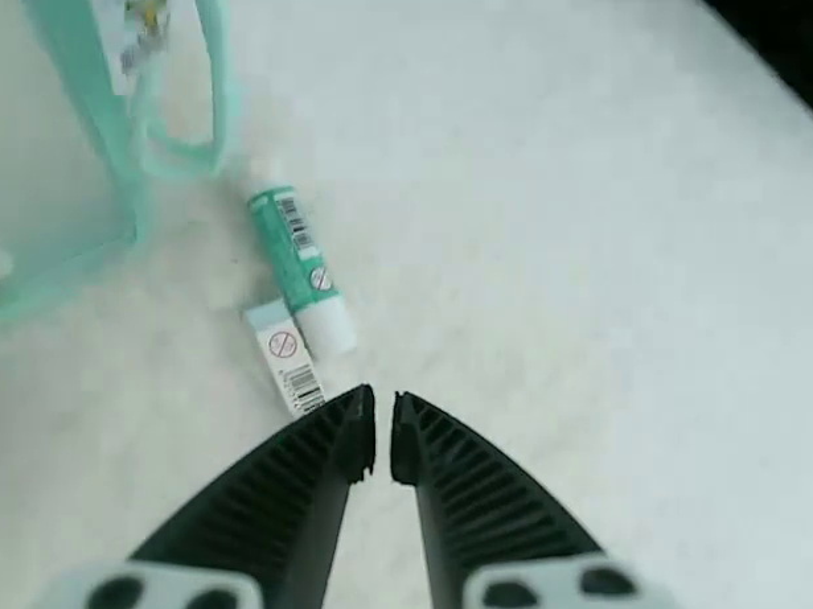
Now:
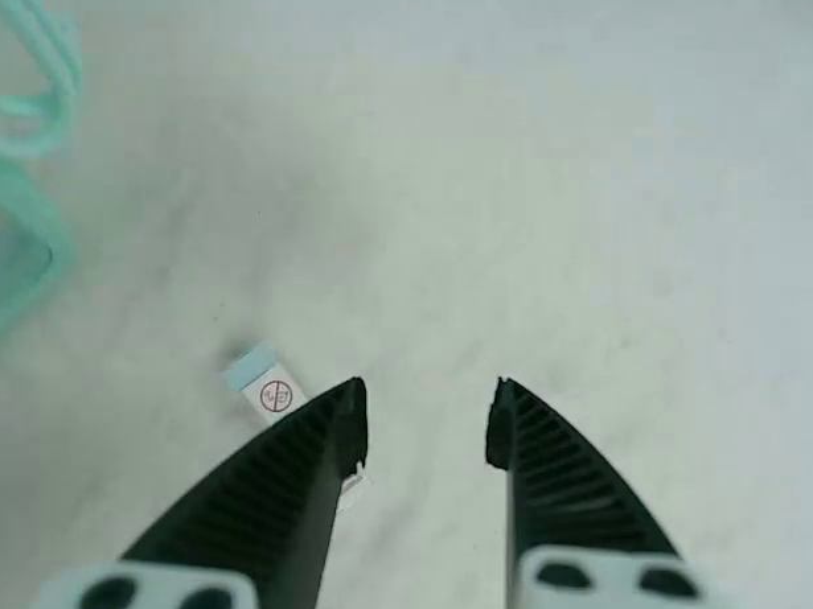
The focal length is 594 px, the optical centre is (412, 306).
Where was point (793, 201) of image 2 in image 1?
[707, 267]
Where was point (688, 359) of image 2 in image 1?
[613, 381]
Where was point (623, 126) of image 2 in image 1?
[582, 183]
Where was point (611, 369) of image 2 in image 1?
[552, 378]
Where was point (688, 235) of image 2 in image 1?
[623, 279]
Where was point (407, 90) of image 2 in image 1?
[414, 119]
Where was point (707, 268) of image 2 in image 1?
[636, 309]
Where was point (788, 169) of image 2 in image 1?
[705, 242]
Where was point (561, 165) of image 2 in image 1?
[530, 204]
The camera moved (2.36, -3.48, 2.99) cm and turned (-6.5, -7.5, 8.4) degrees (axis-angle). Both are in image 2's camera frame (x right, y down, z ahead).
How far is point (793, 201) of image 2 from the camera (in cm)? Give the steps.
Same point in image 1: (707, 267)
Lens distortion: small
Without the rotation = (707, 267) rotated by (6.5, 7.5, -8.4) degrees = (803, 139)
Disparity in y = 139 − 201 = -62 px
Pixels from centre = 139 − 306 = -167 px
Depth = (focal length × move down − pixels from centre × move ahead) ÷ disparity = (594 × (-3.48) − (-167) × 2.99) ÷ (-62) = (-2067.12 − (-499.33)) ÷ (-62) = -1567.79 ÷ (-62) = 25.3 cm
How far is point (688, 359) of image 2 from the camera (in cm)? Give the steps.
Same point in image 1: (613, 381)
Lens distortion: small
Without the rotation = (613, 381) rotated by (6.5, 7.5, -8.4) degrees = (707, 278)
Disparity in y = 278 − 359 = -81 px
Pixels from centre = 278 − 306 = -28 px
Depth = (focal length × move down − pixels from centre × move ahead) ÷ disparity = (594 × (-3.48) − (-28) × 2.99) ÷ (-81) = (-2067.12 − (-83.72)) ÷ (-81) = -1983.4 ÷ (-81) = 24.5 cm
